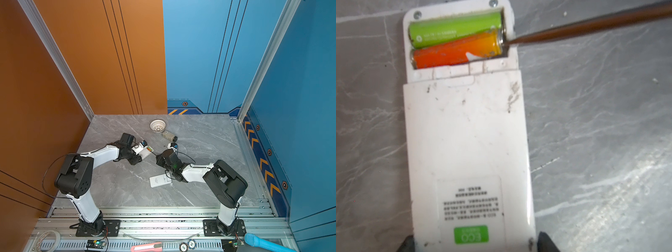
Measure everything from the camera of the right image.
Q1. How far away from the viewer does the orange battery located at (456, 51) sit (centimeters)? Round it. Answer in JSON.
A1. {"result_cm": 9}

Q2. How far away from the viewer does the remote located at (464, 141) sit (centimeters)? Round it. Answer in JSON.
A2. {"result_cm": 9}

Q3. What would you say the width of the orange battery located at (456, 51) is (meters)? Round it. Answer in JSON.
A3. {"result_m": 0.01}

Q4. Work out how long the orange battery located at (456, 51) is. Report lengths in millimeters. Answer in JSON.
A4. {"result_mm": 42}

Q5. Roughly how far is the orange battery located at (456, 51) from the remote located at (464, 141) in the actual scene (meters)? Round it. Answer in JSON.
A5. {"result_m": 0.04}

